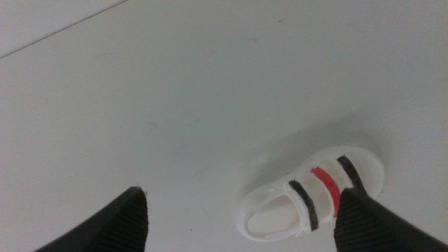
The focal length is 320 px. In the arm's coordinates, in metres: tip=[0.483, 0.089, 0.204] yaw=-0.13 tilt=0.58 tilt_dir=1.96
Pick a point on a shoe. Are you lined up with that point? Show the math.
Shoe: pixel (315, 196)
Where the gripper would land: (287, 189)
Offset right in the picture ~ 0.021 m
Offset up in the picture ~ -0.004 m
Picture right, in the arm's axes = (cos(yaw), sin(yaw)) = (cos(-0.13), sin(-0.13)) = (0.992, -0.130)
Picture up, in the arm's axes = (-sin(yaw), cos(yaw)) = (0.130, 0.992)
Move = offset right * picture right + offset up * picture up = 0.021 * (0.992, -0.130) + (-0.004) * (0.130, 0.992) = (0.020, -0.007) m
New position = tip + move = (0.483, 0.089) + (0.020, -0.007) = (0.503, 0.082) m
Distance to move = sqrt(0.020**2 + (-0.007)**2) = 0.021 m
Lined up (within 0.02 m)? 0.021 >= 0.02, so no
